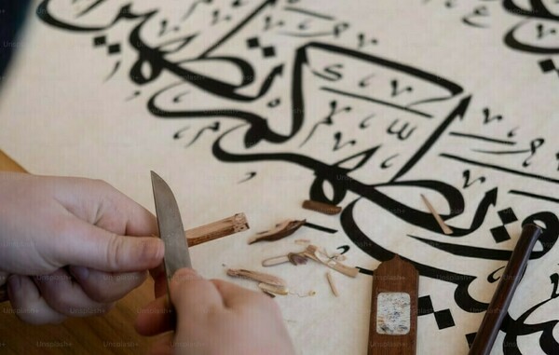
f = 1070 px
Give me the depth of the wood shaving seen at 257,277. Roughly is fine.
71cm
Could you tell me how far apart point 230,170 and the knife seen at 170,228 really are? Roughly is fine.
14cm
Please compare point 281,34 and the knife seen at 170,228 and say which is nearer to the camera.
The knife seen at 170,228
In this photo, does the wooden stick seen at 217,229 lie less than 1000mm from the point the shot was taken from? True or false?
True
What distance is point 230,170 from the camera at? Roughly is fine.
78cm
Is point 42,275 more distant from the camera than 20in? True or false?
True
